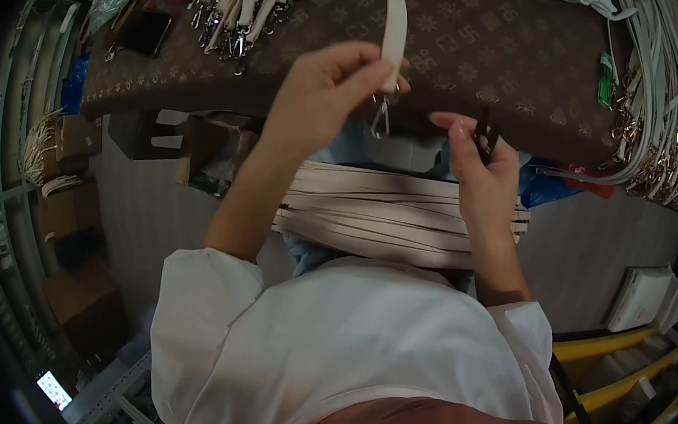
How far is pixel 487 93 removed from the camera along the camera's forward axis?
8.04 inches

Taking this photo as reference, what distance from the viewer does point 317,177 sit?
419 millimetres

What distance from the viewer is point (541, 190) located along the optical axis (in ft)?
2.576

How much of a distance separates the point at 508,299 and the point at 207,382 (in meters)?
0.322

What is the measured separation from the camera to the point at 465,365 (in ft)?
0.588

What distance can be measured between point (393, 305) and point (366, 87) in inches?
7.45

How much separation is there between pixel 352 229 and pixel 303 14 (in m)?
0.292

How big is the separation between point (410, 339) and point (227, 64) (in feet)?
1.163

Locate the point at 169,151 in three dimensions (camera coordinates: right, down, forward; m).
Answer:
(-0.701, -0.234, 0.866)

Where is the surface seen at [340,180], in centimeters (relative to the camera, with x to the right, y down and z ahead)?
(0.2, -4.9, 40.7)

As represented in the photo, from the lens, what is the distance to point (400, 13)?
0.484 ft

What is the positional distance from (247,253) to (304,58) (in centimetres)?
22.5

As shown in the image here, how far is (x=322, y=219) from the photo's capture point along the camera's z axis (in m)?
0.389

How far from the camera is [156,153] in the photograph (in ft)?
2.601

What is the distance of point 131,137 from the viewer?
61.5cm

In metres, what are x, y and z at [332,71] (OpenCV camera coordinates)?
(-0.006, -0.100, 0.164)

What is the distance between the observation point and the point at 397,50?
0.159 meters
